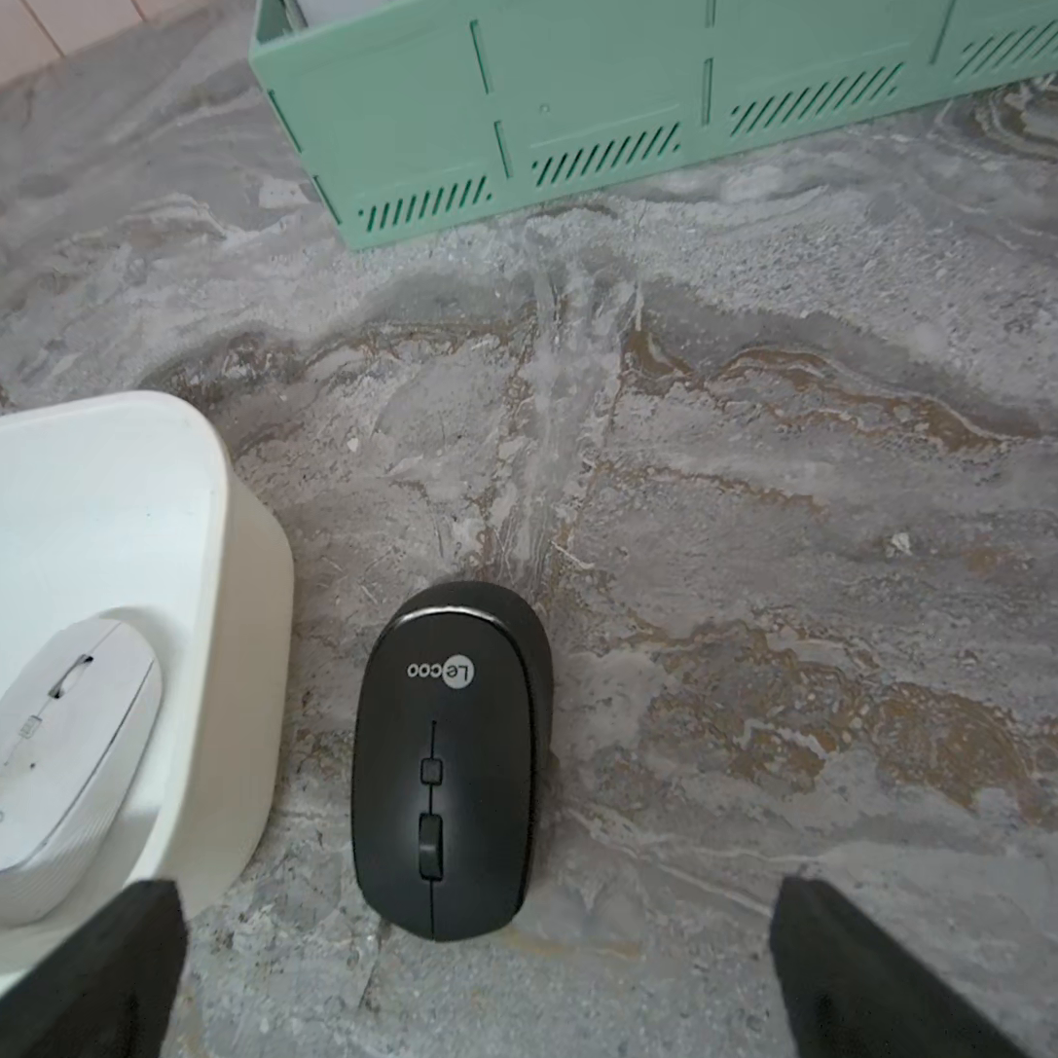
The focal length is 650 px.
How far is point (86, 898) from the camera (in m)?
0.232
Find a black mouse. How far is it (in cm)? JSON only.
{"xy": [457, 674], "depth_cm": 19.5}
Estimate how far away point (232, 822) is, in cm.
19.5
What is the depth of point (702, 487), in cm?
22.9
